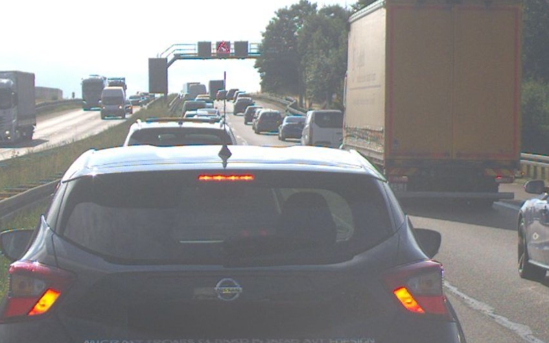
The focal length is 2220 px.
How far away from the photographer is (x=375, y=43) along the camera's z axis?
48.5 meters

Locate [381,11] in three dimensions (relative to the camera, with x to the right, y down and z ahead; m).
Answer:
(1.98, -2.94, 41.13)

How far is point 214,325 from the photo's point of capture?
742 cm

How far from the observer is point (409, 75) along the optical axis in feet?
134

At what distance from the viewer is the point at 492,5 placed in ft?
134

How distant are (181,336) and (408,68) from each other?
3339 cm

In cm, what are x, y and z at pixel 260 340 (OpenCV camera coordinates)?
(-4, 56, 742)

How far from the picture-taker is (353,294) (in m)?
7.54

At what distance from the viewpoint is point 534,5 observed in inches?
1612

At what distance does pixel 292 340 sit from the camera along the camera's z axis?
7.45m

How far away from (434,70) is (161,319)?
33.9 metres

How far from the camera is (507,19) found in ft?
135

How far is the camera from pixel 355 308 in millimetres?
7606

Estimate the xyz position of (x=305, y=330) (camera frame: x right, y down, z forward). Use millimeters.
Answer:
(105, 531, 7479)
